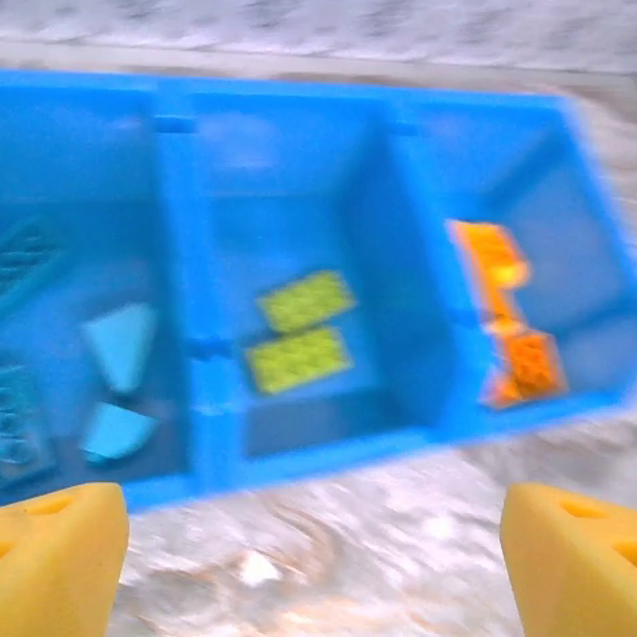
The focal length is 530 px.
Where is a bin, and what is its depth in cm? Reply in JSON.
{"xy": [177, 260], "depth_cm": 27.3}
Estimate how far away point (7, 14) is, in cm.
42.1
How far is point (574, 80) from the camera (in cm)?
62.6
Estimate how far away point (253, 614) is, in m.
0.32
